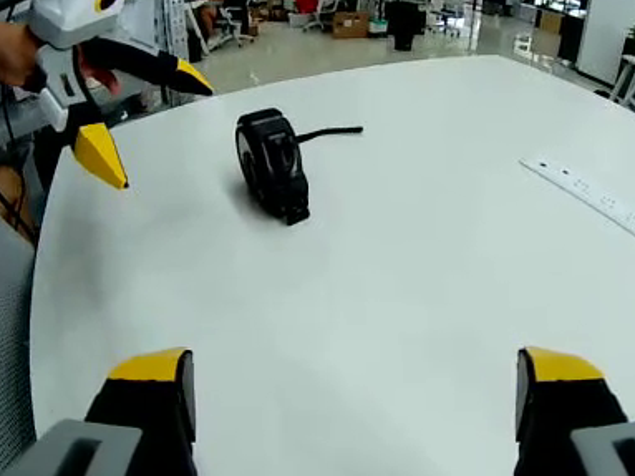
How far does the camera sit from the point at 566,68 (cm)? 367.4
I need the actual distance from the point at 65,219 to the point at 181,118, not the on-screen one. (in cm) 26.6
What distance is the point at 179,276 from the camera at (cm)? 27.8
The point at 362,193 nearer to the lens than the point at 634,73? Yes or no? Yes.
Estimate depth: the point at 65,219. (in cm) 33.5
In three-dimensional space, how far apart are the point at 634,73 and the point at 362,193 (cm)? 319.6
